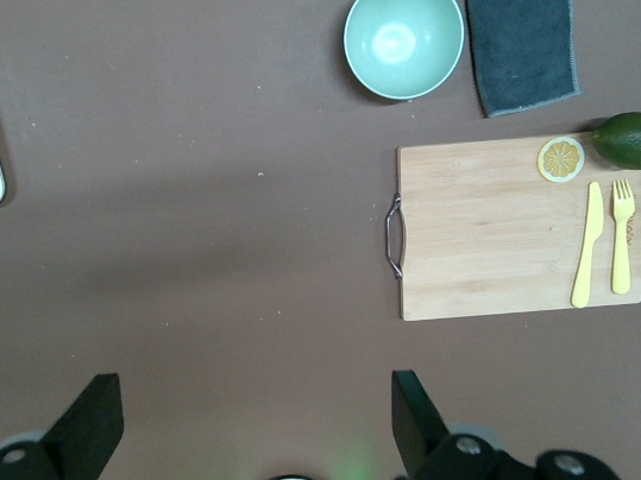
**I'm curious how wide the lemon slice is. Tell me briefly.**
About 0.059 m, judging by the image.

**Estimate depth: the lemon slice. Tell me briefly.**
Roughly 0.579 m.

